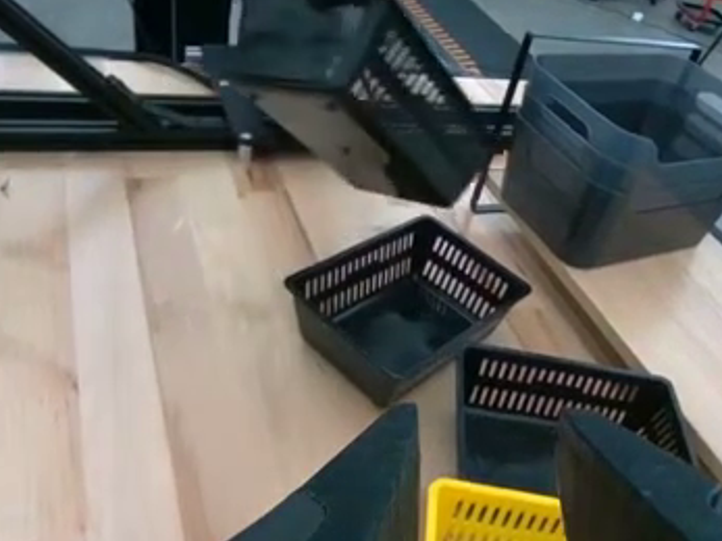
sensor-to-spot at pixel x=294, y=483 distance (millimetres):
412
more distant of the spot at pixel x=288, y=177 / the spot at pixel x=506, y=50:
spot at pixel x=506, y=50
nearer of the spot at pixel x=71, y=271 and the spot at pixel x=157, y=433:
spot at pixel x=157, y=433
the spot at pixel x=367, y=348 range from camera (millimetres):
509
the spot at pixel x=213, y=487 z-depth (millimetres):
402
Distance (the spot at pixel x=157, y=433, the spot at pixel x=506, y=50) (millimetres):
3359
